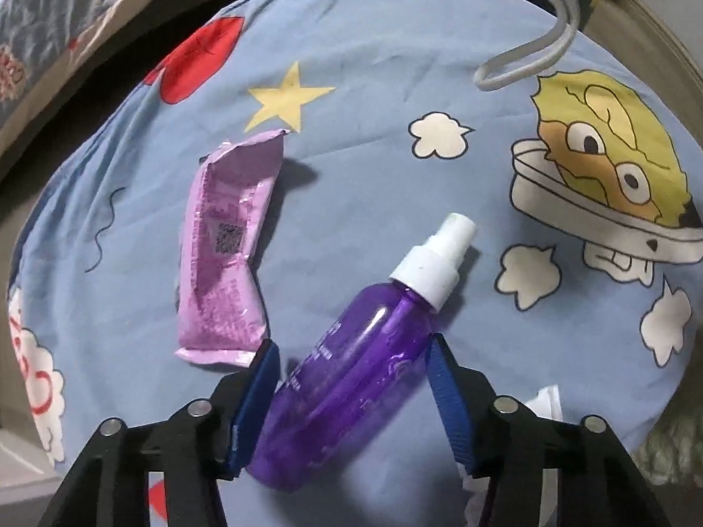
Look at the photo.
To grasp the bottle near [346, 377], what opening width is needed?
It's about 31 mm across.

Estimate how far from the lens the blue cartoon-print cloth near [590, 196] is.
The camera is 127 mm from the blue cartoon-print cloth near [590, 196].

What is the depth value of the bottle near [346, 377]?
The camera is 101 mm from the bottle near [346, 377].

